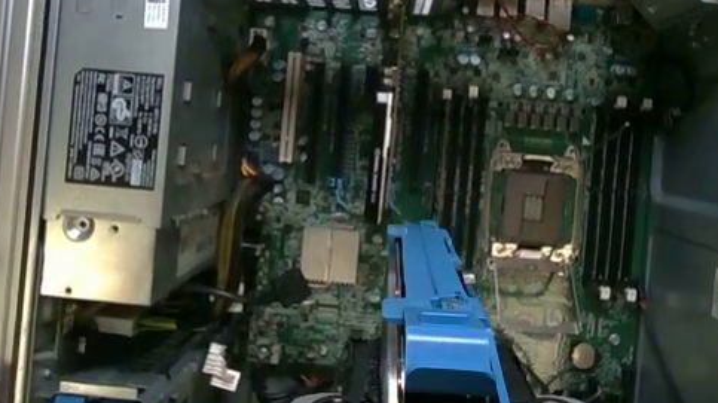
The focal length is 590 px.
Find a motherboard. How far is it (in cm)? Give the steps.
Position in the image: (494, 122)
Endpoints: (242, 171), (645, 203)
Apparent span = √((645 − 242)² + (203 − 171)²) = 404 px
Physical span ≈ 31.6 cm
Distance from the camera = focal length × physical span ÷ apparent span = 590 × 31.6 ÷ 404 = 46.1 cm
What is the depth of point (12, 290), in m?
0.49
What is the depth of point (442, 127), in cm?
46.4
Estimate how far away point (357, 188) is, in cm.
47.0
